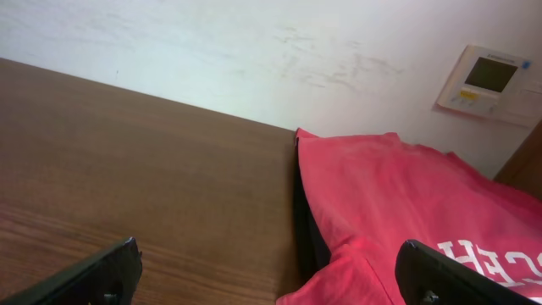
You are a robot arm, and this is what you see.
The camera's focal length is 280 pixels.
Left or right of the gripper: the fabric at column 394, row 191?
Right
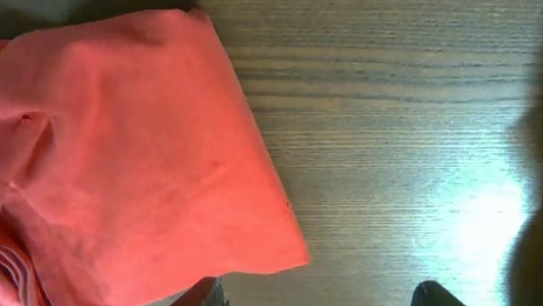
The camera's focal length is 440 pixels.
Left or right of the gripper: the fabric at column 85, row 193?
Left
